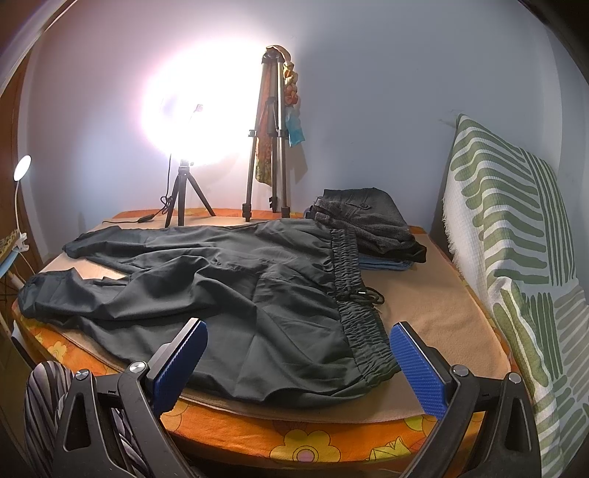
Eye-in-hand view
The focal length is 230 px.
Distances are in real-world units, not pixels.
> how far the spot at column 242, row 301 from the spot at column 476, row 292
50.6 centimeters
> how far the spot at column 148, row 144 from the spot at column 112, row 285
51.9 centimeters
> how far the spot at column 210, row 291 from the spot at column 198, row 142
43.6 centimeters
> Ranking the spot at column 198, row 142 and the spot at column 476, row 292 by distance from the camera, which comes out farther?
the spot at column 198, row 142
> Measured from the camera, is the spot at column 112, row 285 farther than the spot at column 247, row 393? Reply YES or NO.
YES
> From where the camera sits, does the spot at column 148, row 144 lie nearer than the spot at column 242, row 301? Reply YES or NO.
NO
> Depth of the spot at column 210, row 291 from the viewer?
33.1 centimeters
